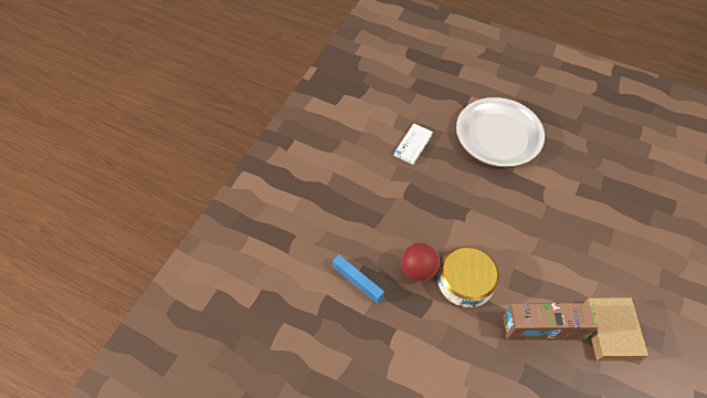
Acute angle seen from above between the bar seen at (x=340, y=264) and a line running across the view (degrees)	42
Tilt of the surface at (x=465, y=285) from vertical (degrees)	90
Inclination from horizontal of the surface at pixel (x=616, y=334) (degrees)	0
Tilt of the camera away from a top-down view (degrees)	32
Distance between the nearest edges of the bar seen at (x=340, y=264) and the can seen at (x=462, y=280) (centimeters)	8.4
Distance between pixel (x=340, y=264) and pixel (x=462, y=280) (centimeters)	17.7
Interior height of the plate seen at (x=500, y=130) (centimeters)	1.5
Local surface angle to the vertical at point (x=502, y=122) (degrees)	90
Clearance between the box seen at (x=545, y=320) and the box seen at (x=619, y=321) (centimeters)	0.9
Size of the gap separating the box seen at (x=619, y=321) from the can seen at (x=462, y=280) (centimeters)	12.9
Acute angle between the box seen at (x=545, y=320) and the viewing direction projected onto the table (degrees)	89
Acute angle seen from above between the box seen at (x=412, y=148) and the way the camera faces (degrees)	29
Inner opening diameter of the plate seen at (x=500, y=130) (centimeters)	14.4
